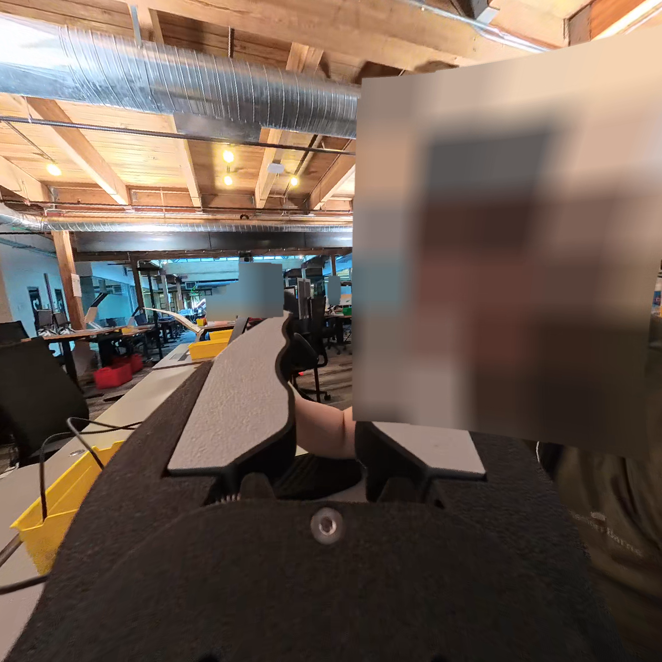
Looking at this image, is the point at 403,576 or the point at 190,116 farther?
the point at 190,116

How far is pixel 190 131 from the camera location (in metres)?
2.38

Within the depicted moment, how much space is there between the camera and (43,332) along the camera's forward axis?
3733mm

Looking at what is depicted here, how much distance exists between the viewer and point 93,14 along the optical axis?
7.224 ft

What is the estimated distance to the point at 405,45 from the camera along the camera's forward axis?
2125 millimetres

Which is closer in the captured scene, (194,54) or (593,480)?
(593,480)

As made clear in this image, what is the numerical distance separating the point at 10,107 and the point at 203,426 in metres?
5.03

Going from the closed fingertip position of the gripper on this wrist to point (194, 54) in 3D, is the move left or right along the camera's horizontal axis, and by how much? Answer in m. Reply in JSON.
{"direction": "left", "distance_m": 0.949}

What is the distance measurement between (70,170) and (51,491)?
242.37 inches

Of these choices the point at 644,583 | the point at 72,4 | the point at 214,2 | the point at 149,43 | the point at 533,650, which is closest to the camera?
the point at 533,650

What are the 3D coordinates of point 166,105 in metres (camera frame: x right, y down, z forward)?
(-1.227, -1.682, 2.074)

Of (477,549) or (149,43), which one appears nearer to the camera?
(477,549)

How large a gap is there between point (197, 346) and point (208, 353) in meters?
0.09

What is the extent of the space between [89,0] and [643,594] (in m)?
3.96

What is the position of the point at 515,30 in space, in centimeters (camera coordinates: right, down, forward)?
(163.3, -265.6, 245.3)

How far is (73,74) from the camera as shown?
1.78m

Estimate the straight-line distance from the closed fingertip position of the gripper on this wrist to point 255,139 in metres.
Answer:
3.09

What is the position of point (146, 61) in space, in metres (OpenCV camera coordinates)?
(-1.223, -1.787, 1.839)

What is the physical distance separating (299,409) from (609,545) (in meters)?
0.39

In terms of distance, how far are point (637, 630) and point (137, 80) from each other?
9.893ft

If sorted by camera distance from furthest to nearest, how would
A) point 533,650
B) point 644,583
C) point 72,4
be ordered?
point 72,4, point 644,583, point 533,650

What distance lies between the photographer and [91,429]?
96.4 cm

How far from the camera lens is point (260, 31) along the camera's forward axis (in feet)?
6.18

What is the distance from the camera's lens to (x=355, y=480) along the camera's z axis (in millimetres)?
516

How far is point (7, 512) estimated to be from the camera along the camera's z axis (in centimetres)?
52.1

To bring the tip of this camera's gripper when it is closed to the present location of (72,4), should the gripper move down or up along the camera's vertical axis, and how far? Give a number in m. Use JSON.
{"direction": "up", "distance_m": 2.485}

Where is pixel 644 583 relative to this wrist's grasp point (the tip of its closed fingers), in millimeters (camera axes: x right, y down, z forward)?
(289, 240, 111)
